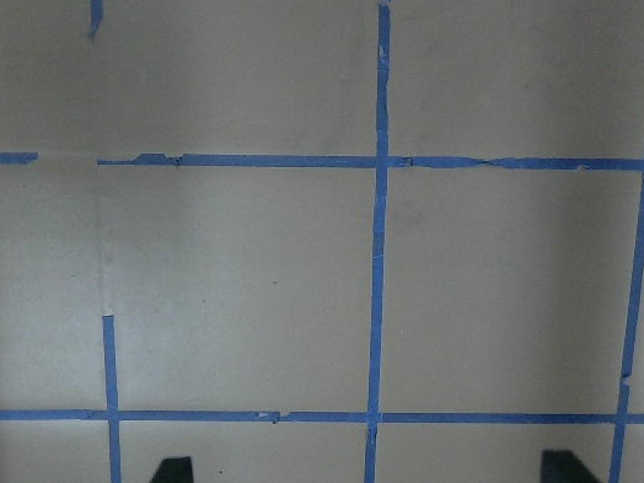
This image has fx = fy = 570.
Question: how far is it pixel [526, 171] to pixel [258, 454]
(Unit: cm)
Answer: ~36.3 cm

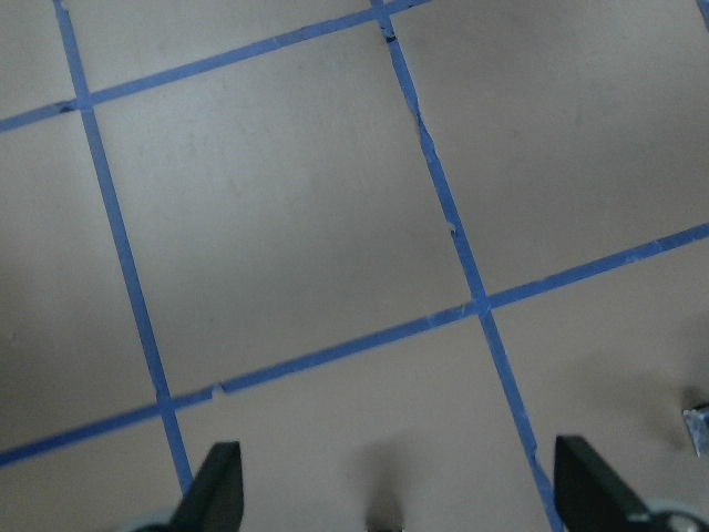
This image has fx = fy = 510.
Question: how far is it pixel [450, 38] to pixel [356, 116]
(Unit: cm)
Answer: ~9.6 cm

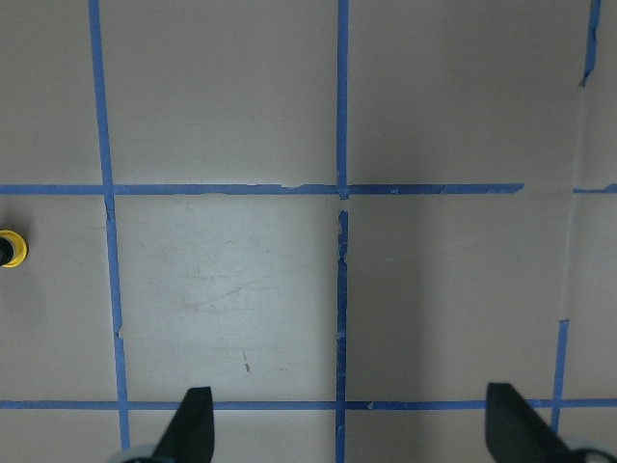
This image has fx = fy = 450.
Question: how far is it pixel [55, 349] to pixel [431, 444]
(Unit: cm)
Answer: ~43.0 cm

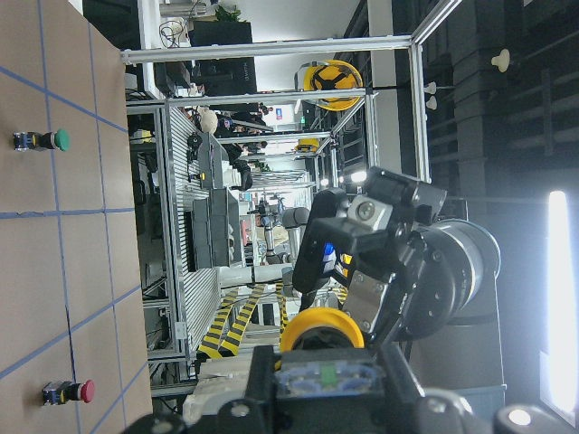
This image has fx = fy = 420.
Question: how far is it pixel [457, 261] to pixel [434, 380]
(Unit: cm)
Answer: ~14.8 cm

